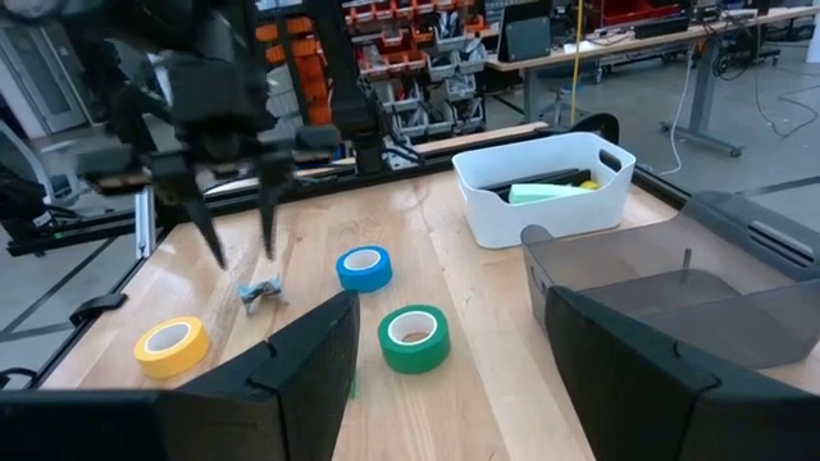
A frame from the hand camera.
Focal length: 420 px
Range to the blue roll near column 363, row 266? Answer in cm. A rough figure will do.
47 cm.
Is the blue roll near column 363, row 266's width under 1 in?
No.
